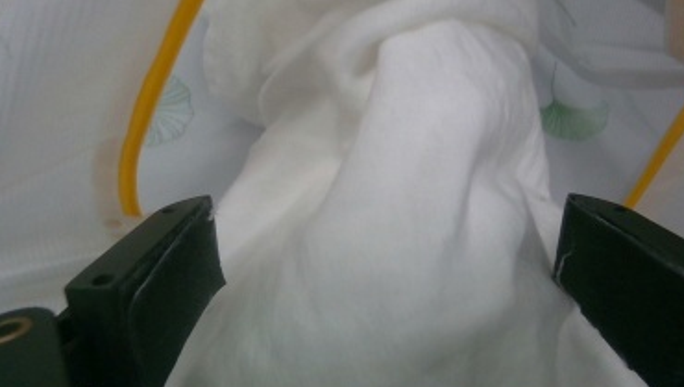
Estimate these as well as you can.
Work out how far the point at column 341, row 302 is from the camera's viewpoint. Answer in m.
0.079 meters
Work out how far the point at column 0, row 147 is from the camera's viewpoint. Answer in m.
0.188 meters
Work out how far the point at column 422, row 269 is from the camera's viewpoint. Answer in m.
0.078 meters
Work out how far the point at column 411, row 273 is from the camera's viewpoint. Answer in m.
0.078 meters
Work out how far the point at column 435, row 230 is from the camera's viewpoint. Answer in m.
0.080 meters
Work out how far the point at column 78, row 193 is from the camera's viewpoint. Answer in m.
0.182 meters
